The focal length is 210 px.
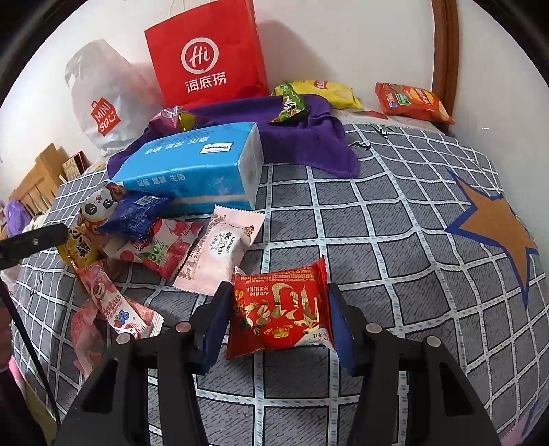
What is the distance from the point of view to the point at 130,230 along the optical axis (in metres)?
0.132

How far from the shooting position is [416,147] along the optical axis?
9.72 inches

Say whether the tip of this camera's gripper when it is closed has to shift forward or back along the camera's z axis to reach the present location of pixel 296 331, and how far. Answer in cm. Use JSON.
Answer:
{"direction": "back", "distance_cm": 3.5}

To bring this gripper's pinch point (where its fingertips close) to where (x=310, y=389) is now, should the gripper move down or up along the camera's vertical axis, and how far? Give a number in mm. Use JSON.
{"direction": "down", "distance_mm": 50}

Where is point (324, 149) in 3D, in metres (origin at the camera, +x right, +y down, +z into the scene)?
(0.048, -0.090, 0.211)

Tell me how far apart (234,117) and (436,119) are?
1.495ft

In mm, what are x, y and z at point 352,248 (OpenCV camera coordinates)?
(55, 12, 153)

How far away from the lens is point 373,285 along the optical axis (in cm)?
12.9

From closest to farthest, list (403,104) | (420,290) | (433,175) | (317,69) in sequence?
(420,290) < (433,175) < (403,104) < (317,69)

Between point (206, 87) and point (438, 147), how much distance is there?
1.478 feet

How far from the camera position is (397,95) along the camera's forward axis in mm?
339

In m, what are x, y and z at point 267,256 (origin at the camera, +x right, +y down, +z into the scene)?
(-0.009, 0.017, 0.157)

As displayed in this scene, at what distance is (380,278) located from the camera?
0.435 feet

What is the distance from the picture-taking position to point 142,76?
1.075 feet

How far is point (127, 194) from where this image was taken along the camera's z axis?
0.529 feet

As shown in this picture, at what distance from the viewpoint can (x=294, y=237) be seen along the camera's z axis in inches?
6.48

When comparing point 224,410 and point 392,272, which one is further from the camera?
point 392,272

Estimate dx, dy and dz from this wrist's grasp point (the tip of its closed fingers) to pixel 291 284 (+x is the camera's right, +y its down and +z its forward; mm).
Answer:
(5, -11, -23)

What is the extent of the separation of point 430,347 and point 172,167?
0.664 feet

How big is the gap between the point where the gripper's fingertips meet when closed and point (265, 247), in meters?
0.043

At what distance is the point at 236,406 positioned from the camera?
9.0cm

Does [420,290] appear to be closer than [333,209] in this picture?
Yes

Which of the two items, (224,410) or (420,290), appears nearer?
(224,410)

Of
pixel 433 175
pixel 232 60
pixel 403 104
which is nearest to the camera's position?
pixel 433 175

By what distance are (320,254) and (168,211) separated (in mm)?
150

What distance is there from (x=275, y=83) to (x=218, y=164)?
1.387 ft

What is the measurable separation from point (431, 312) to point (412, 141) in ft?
0.883
